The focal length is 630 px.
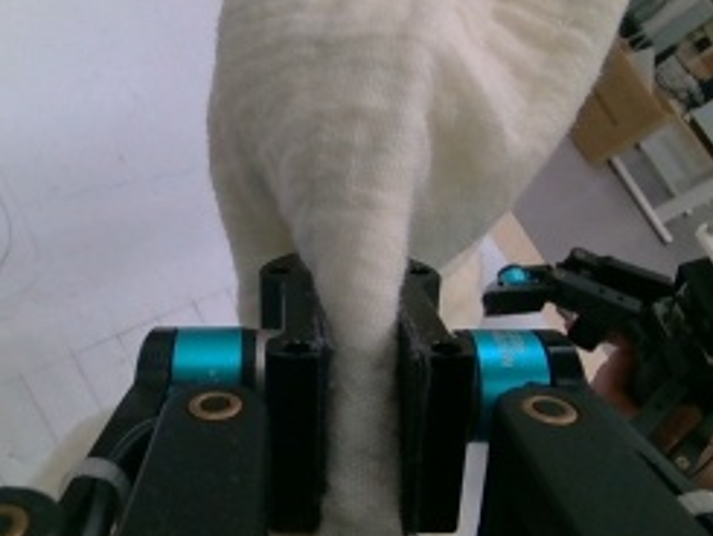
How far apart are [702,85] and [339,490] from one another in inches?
191.45

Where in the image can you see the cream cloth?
[408,103]

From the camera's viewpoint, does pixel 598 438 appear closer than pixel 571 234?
Yes

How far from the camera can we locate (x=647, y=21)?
3306 millimetres

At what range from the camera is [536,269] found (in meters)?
0.375

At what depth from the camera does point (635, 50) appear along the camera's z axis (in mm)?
2954

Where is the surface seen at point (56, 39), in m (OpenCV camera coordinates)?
(-0.136, -0.104, 0.273)

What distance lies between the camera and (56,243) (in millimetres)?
225

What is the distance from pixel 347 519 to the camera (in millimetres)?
88

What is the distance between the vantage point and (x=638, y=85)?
2.776 metres

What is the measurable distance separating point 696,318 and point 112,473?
0.324m

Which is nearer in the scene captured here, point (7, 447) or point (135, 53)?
point (7, 447)

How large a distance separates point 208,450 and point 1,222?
0.191m

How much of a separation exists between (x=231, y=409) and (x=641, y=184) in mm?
3616

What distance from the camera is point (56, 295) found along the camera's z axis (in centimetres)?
21.5

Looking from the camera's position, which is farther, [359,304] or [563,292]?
[563,292]

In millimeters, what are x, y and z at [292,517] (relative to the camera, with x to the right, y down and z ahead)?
(-9, 34, 84)

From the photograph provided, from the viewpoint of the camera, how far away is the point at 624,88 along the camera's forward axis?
9.178ft
